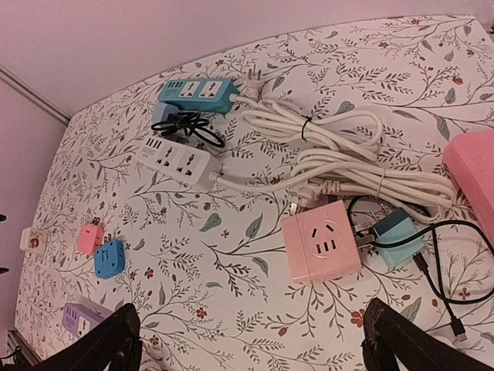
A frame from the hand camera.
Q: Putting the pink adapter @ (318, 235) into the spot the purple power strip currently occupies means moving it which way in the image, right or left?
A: Left
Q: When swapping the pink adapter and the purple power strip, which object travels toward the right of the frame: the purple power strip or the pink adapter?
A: The purple power strip
